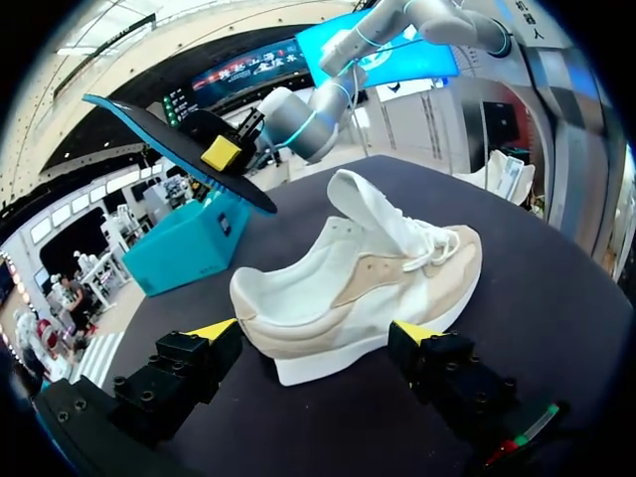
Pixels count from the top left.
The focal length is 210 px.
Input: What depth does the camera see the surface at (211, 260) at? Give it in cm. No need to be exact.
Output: 42 centimeters
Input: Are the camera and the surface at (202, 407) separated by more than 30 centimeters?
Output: no
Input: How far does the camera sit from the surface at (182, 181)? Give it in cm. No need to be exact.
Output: 632 centimeters
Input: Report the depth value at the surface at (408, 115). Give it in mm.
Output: 3389 millimeters
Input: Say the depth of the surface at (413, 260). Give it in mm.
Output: 153 millimeters
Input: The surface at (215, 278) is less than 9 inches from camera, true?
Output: no
